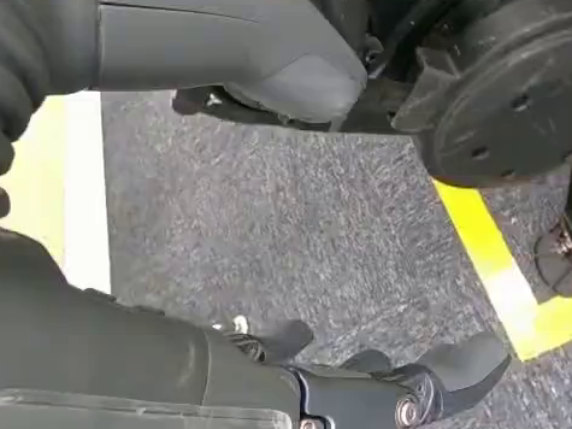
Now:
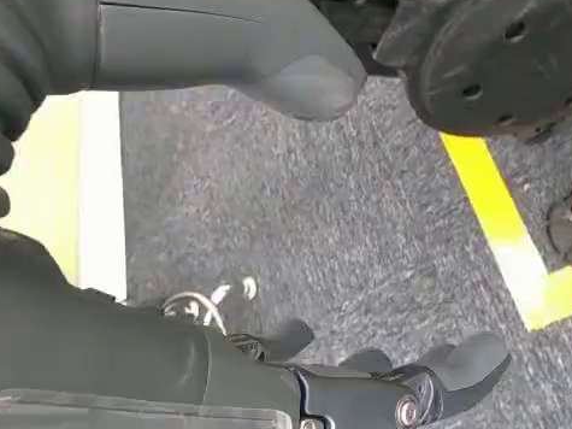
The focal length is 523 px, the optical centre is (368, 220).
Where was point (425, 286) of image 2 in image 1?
[418, 319]
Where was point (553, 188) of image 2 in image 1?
[539, 221]
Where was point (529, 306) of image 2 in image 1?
[520, 337]
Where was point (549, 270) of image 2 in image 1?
[539, 301]
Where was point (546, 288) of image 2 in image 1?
[536, 318]
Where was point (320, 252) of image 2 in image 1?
[312, 289]
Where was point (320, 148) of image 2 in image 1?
[309, 186]
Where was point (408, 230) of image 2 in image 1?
[399, 265]
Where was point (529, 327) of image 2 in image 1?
[522, 357]
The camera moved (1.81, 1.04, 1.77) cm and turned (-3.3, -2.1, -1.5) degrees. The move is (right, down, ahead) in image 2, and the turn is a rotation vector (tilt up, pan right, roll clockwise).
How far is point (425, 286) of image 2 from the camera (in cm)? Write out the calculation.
In image 1: (418, 319)
Lens distortion: small
With the camera's turn undone = (418, 319) rotated by (3.3, 2.1, 1.5) degrees = (435, 290)
Parallax in x = 435 - 425 = 10 px
Pixels from centre = 435 - 368 = 67 px
Depth = (focal length * move right - pixels from centre * move ahead) / parallax = (523 * 1.81 - 67 * 1.77) / 10 = (946.63 - 118.59) / 10 = 828.04 / 10 = 82.8 cm
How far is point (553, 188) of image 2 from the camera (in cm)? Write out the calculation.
In image 1: (539, 221)
Lens distortion: small
With the camera's turn undone = (539, 221) rotated by (3.3, 2.1, 1.5) degrees = (561, 195)
Parallax in x = 561 - 553 = 8 px, too small to triangulate
Depth ~ 73.7 cm
